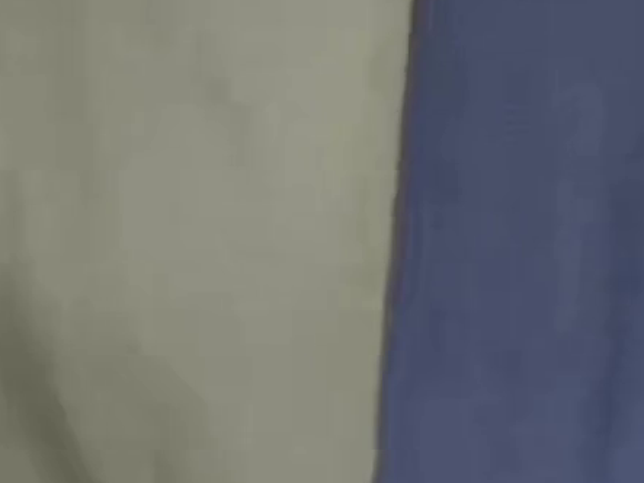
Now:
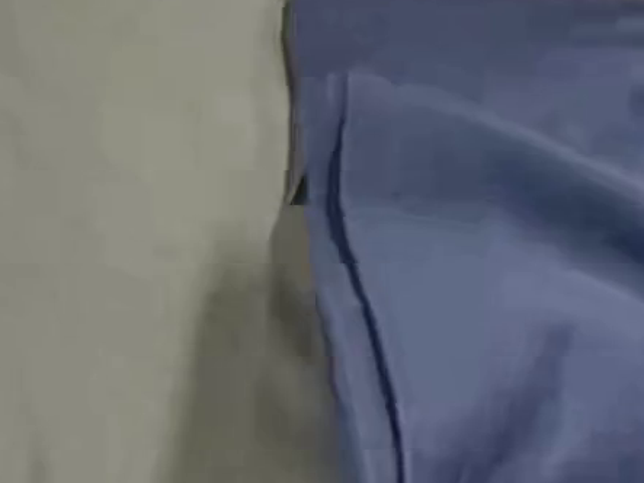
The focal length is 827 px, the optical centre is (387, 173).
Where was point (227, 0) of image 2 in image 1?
out of view
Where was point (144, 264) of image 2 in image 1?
out of view
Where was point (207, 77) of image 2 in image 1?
out of view
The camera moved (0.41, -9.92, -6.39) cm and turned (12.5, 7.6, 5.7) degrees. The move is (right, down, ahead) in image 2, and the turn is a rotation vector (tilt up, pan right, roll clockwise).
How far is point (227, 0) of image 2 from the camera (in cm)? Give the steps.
Match in image 1: out of view, so can't triangulate
Depth by eye ≈ 33.0 cm
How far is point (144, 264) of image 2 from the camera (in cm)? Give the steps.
Match in image 1: out of view, so can't triangulate
Depth by eye ≈ 25.0 cm
